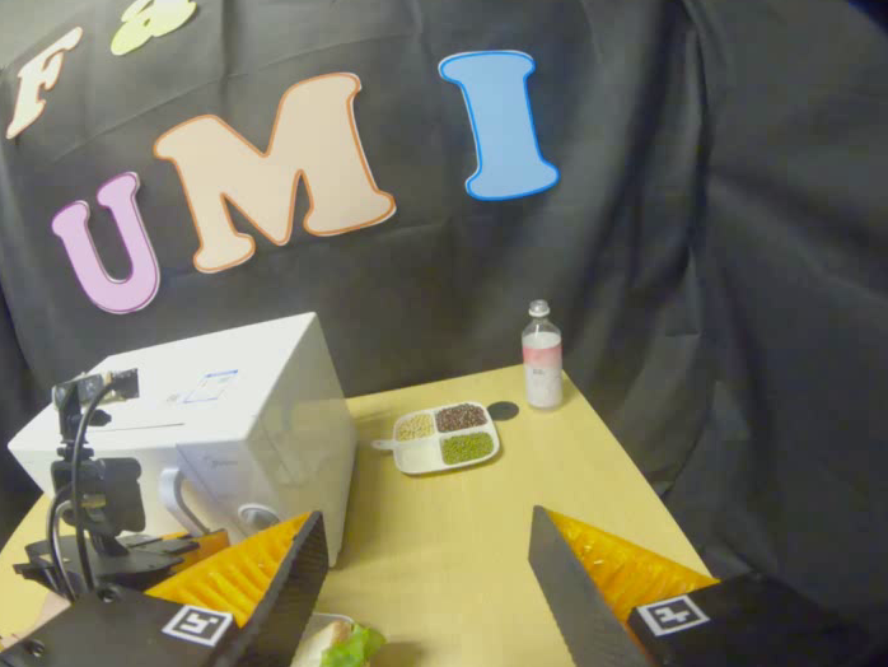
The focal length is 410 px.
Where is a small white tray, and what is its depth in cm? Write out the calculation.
Pixel: (417, 451)
Edges: (383, 450), (495, 428)
Size in the image = sqrt((495 - 383)^2 + (450 - 428)^2) = 114 px
True size: about 17.6 cm
Depth = focal length * true size / size in the image = 410 * 17.6 / 114 = 63.3 cm
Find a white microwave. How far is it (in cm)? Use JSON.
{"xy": [232, 429], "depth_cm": 31.0}
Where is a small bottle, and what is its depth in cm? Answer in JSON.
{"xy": [542, 340], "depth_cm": 57.4}
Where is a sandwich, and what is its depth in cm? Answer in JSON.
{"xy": [327, 648], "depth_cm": 23.0}
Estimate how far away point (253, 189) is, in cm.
57.5
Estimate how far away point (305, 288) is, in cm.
67.7
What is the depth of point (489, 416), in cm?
62.9
